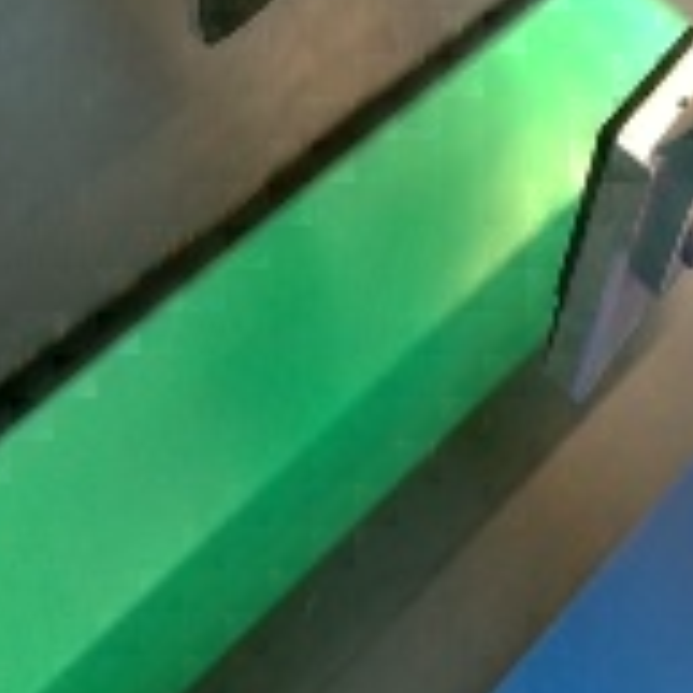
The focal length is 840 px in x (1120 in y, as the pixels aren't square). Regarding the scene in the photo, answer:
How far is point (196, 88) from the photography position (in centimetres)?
20.8

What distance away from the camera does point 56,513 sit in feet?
0.48

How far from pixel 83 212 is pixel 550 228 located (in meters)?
0.11

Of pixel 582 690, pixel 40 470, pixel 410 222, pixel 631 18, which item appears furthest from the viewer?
pixel 631 18

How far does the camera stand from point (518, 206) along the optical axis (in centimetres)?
17.3

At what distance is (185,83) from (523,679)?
0.440 ft

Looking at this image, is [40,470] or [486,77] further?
[486,77]

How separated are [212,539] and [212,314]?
35 millimetres

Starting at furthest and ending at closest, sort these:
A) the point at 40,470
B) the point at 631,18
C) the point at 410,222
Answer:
the point at 631,18 > the point at 410,222 > the point at 40,470

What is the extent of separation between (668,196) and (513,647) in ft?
0.28

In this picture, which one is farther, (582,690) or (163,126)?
(163,126)

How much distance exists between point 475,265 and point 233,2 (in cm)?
6.0

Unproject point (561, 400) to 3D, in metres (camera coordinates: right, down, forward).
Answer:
(0.050, 0.009, 0.195)

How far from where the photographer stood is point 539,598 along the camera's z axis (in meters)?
0.17

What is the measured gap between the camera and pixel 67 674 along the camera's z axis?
138 mm

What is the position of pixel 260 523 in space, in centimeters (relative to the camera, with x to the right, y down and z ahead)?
(-1.6, 2.4, 15.6)

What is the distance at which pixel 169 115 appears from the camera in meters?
0.21

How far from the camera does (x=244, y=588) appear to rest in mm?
165

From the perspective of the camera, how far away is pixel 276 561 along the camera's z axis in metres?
0.17

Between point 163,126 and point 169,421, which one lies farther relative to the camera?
point 163,126

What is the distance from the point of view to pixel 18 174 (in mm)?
193

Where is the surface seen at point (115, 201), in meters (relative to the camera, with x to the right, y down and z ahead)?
(-0.056, -0.026, 0.202)
